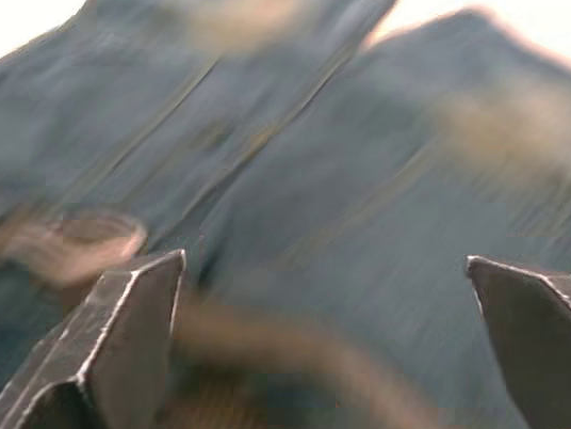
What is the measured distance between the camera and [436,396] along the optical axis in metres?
0.18

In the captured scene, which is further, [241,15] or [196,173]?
[241,15]

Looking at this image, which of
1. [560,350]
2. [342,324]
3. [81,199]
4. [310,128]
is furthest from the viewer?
[310,128]

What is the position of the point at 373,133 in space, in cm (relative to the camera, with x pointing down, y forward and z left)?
(-5.5, 28.4, -6.0)

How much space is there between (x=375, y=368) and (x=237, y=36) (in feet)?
1.03

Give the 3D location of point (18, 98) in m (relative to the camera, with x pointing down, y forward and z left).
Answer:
(-0.085, 0.312, 0.196)

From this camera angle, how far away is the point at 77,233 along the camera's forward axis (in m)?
0.23

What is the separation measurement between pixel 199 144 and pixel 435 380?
196 mm

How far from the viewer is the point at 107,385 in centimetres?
6.4

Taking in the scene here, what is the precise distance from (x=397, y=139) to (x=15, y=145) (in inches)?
9.95

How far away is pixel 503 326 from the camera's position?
9.0 centimetres

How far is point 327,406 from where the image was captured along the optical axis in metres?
0.17

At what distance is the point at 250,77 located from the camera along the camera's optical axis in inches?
13.00

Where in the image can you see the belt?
(280, 347)

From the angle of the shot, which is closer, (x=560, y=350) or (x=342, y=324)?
(x=560, y=350)

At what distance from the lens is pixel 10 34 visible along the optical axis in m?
0.39

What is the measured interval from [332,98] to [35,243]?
0.21m

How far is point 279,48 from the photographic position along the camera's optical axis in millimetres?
358
